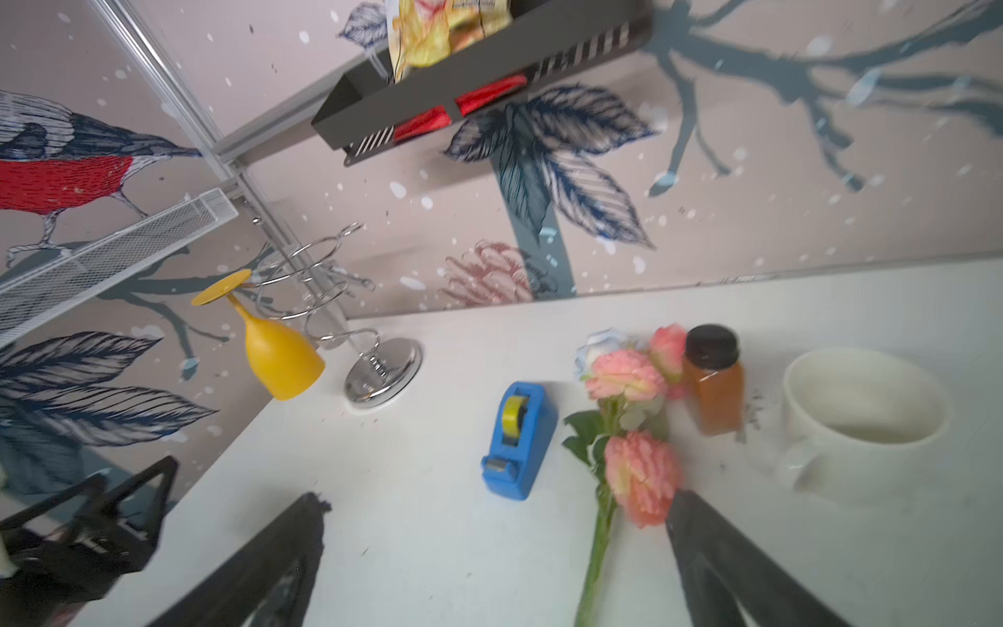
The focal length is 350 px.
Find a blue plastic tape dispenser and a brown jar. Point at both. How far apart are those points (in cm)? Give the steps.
Blue plastic tape dispenser: pixel (527, 416), depth ≈ 40.5 cm
Brown jar: pixel (712, 369), depth ≈ 31.0 cm
Gap in the image plane ≈ 16.9 cm
Depth gap = 40.5 − 31.0 = 9.5 cm
Straight-line distance = √(gap in the image plane² + depth gap²) = √(16.9² + 9.5²) = 19.4 cm
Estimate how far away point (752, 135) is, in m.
0.436
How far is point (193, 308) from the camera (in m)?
0.683
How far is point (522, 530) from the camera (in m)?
0.360
